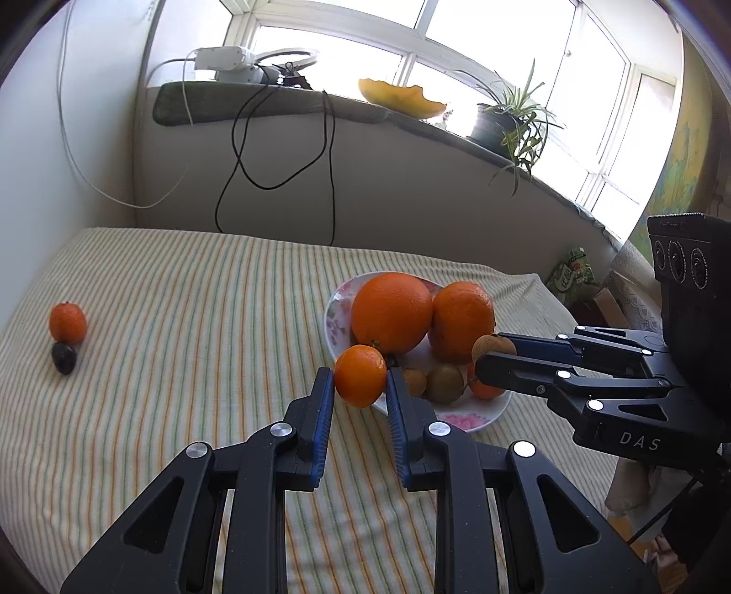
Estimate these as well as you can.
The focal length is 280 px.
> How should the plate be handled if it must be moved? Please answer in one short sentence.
It should be kept level and lifted gently so that nothing rolls off.
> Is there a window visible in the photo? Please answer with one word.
Yes
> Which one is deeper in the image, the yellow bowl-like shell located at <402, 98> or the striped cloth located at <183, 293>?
I'd go with the yellow bowl-like shell.
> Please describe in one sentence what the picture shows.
The picture shows a black robotic gripper holding a small orange fruit above a striped cloth, with a plate of assorted round fruit, a second robotic arm and a bright window beyond.
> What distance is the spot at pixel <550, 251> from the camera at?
It's roughly 27.8 inches from the lens.
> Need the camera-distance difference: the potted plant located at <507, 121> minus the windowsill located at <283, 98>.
2.9 inches more distance.
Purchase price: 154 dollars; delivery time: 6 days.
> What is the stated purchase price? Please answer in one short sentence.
The stated purchase price is 154 dollars.
